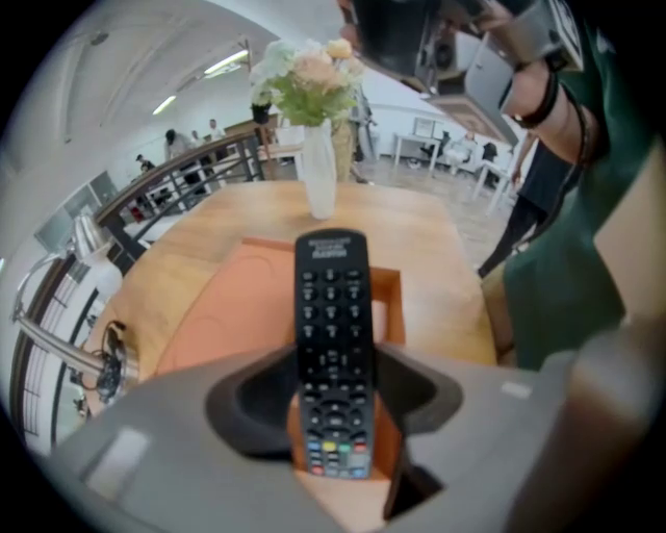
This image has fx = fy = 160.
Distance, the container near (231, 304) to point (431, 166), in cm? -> 382 cm
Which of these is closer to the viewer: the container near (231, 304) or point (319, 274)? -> point (319, 274)
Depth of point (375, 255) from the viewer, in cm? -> 30 cm
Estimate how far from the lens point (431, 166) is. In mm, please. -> 2572 mm
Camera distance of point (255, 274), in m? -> 0.20 m
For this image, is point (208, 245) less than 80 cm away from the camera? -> yep
